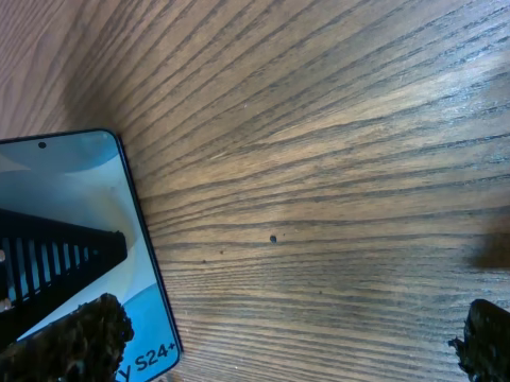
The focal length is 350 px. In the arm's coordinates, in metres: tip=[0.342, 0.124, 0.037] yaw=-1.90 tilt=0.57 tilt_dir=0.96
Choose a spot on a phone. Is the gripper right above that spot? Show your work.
Phone: pixel (53, 178)
Going straight down, the gripper lands at: (364, 251)
Offset right in the picture ≈ -0.159 m
Offset up in the picture ≈ 0.015 m
Picture right, in the arm's axes = (cos(yaw), sin(yaw)) = (cos(-1.90), sin(-1.90)) = (-0.323, -0.946)
Picture up, in the arm's axes = (-sin(yaw), cos(yaw)) = (0.946, -0.323)
Move = offset right * picture right + offset up * picture up = -0.159 * (-0.323, -0.946) + 0.015 * (0.946, -0.323) = (0.066, 0.146) m
Goal = tip + move = (0.342, 0.124) + (0.066, 0.146) = (0.408, 0.270) m
Length of the move = sqrt(0.066^2 + 0.146^2) = 0.160 m
Lined up (within 0.02 m)? 0.160 >= 0.02, so no
